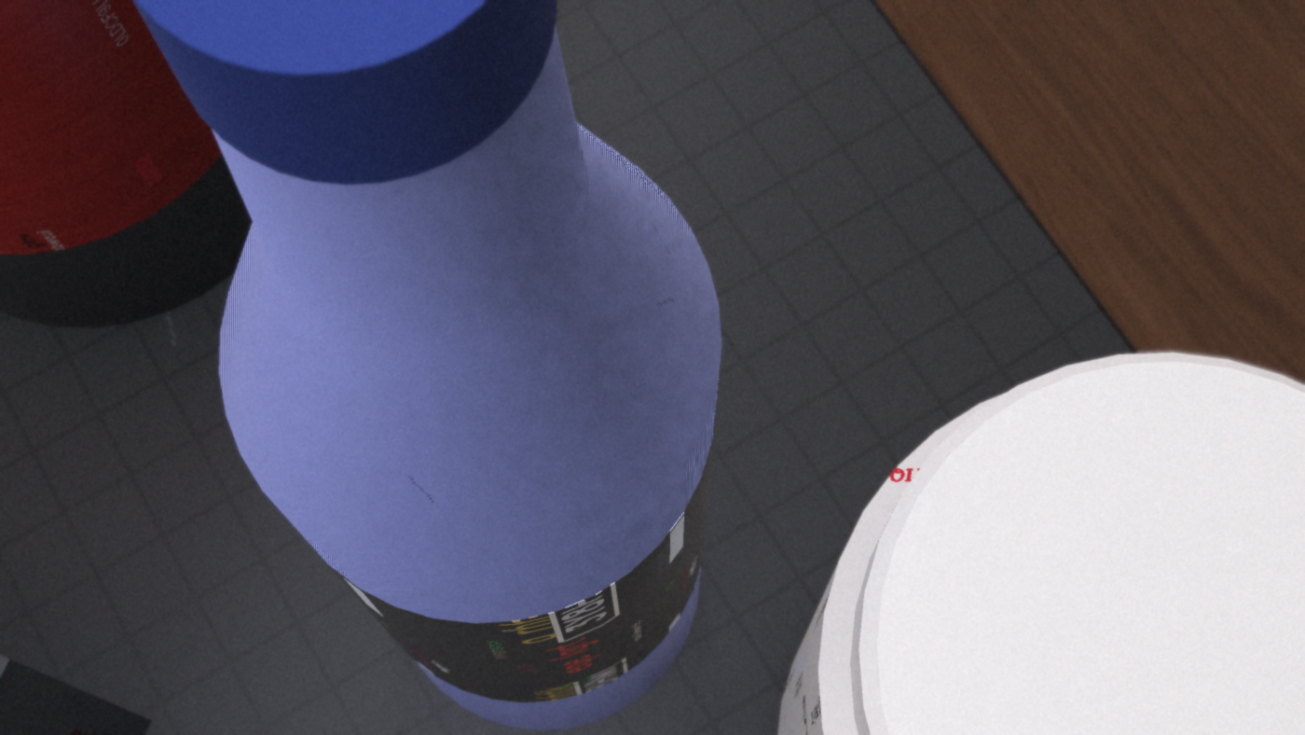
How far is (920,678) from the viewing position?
21.0 cm

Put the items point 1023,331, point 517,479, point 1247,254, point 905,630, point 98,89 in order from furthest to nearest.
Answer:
point 1247,254, point 1023,331, point 98,89, point 905,630, point 517,479

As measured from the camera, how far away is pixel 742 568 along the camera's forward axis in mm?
334

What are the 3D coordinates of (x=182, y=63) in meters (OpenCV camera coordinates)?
(-0.032, -0.021, 0.116)

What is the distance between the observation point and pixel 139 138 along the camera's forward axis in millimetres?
294

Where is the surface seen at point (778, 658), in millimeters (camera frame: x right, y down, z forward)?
(24, 56, 329)

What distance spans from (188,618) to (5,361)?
6.8 cm

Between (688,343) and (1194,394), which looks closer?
(688,343)

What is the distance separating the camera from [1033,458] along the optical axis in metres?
0.219

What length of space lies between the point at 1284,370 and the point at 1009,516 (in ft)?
3.734

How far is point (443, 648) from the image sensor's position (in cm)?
24.2

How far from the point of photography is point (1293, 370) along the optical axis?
4.173 ft

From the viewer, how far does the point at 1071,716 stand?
209 mm

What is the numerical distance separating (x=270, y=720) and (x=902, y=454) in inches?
5.27

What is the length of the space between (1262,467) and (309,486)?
120mm

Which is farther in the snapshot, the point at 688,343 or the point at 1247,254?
the point at 1247,254

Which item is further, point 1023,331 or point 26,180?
point 1023,331

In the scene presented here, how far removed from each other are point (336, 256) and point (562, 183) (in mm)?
21

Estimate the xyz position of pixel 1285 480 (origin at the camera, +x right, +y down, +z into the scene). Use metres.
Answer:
(0.081, 0.014, 0.218)

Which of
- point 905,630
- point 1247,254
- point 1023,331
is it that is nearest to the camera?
point 905,630

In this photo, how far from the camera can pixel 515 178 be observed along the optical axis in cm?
13.8

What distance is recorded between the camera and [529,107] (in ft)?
0.435

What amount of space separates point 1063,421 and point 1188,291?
113.1cm
